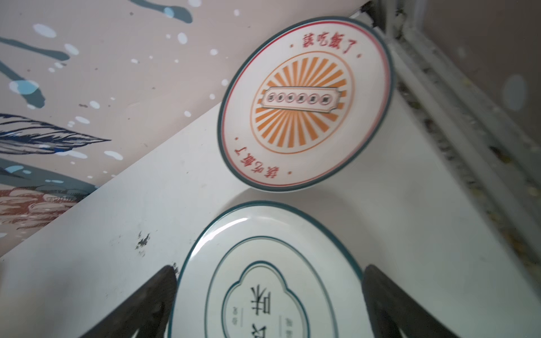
<question>To avoid the sunburst plate at (305, 102), does the gripper need to move down or up in the image?</question>
<answer>Down.</answer>
<question>Does the sunburst plate at (305, 102) have to be shifted right or left in the frame to come in line with the gripper?</question>
<answer>Left.</answer>
<question>Is the emblem plate at (263, 233) situated farther than 6.5 inches from the tips of the gripper's fingers, straight-line? Return a boolean.</question>
<answer>False</answer>
